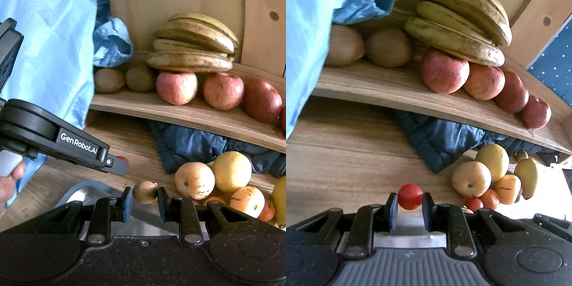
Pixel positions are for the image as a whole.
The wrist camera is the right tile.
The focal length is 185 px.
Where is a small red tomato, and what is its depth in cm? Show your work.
Location: (410, 196)
Edge pixels: (407, 210), (412, 183)
Size in the image = sqrt((412 - 407)^2 + (210 - 183)^2) = 27 px
Physical size: about 2.0 cm
Distance = focal length * physical size / size in the image = 185 * 2.0 / 27 = 13.7 cm
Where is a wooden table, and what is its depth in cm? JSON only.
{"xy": [348, 164], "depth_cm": 20.7}
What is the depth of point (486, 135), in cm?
27.1
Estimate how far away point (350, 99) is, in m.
0.183
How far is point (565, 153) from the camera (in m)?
0.374
